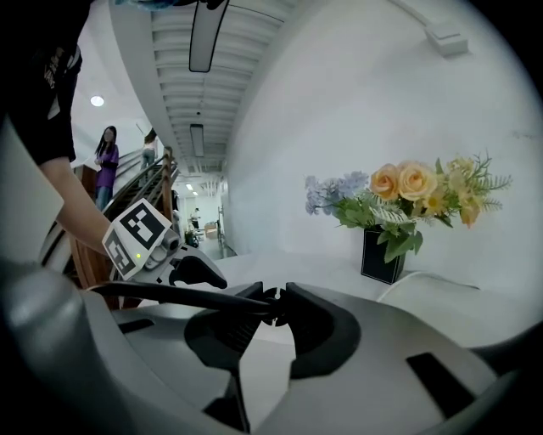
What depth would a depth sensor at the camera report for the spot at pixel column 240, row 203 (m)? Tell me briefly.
Close to 1.865 m.
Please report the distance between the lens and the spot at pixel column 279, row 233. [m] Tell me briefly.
Close to 0.876 m.
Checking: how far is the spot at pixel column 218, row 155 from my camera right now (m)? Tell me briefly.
Estimated at 3.172 m.
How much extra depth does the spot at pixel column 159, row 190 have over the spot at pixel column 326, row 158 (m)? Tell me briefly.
Close to 1.527 m.
